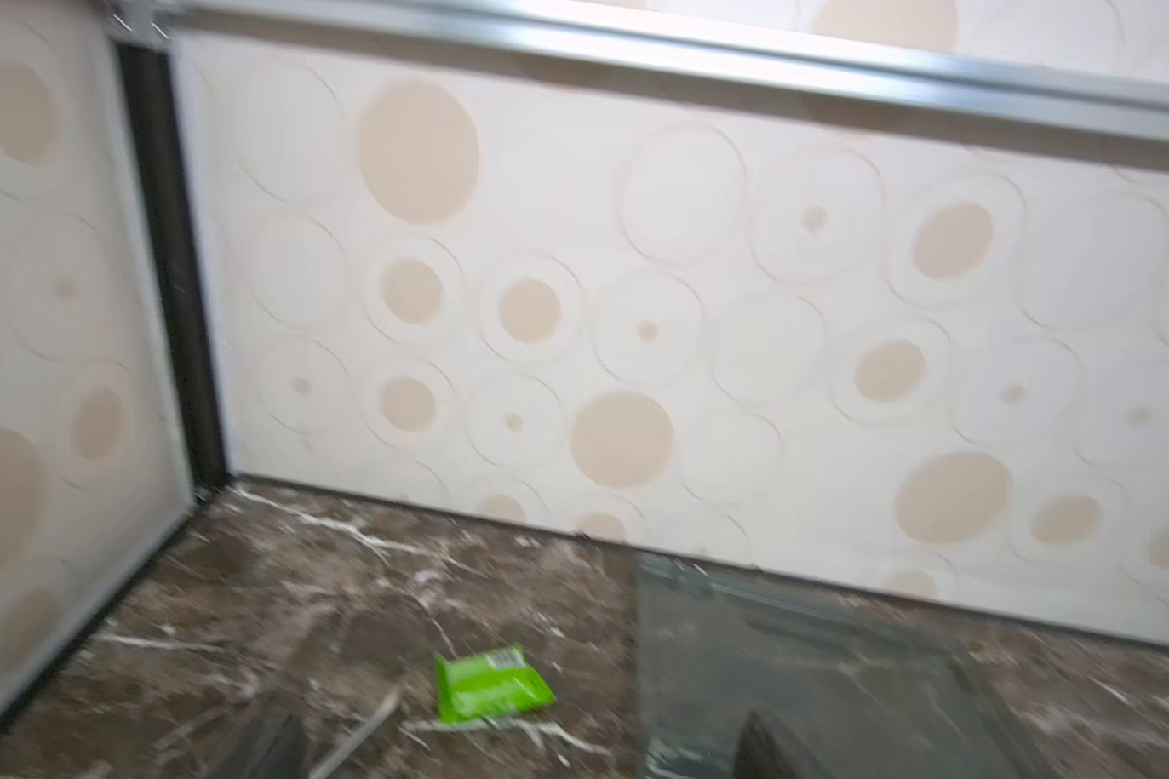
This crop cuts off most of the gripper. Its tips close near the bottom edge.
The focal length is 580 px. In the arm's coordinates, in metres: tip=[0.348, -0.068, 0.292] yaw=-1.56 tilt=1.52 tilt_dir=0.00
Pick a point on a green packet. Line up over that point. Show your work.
Green packet: pixel (486, 685)
Spot straight below the gripper: below the picture
Gap right in the picture: about 0.022 m
Gap up in the picture: about 0.219 m
Picture right, in the arm's axes = (cos(yaw), sin(yaw)) = (cos(-1.56), sin(-1.56)) = (0.011, -1.000)
Picture up, in the arm's axes = (-sin(yaw), cos(yaw)) = (1.000, 0.011)
Move = gap right * picture right + gap up * picture up = 0.022 * (0.011, -1.000) + 0.219 * (1.000, 0.011) = (0.219, -0.020) m
Target = tip + move = (0.348, -0.068) + (0.219, -0.020) = (0.567, -0.088) m
Length of the move = sqrt(0.219^2 + (-0.020)^2) = 0.220 m
Already lined up (within 0.02 m)? 0.220 >= 0.02, so no
